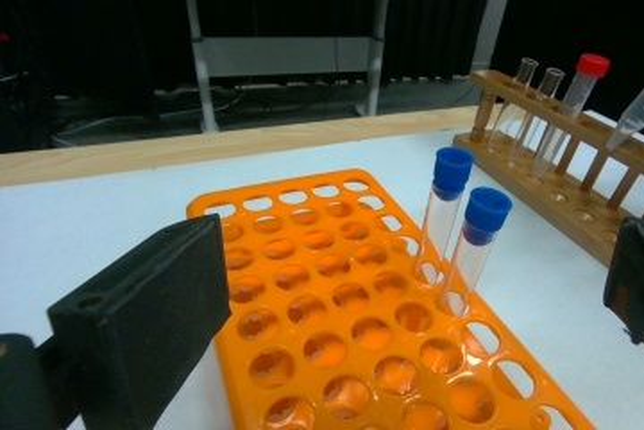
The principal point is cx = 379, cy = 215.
Where in 3D space is the blue-capped tube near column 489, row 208, relative to the camera? Use the camera axes x right, y down, z forward and give the answer in cm.
(4.1, -0.3, 14.6)

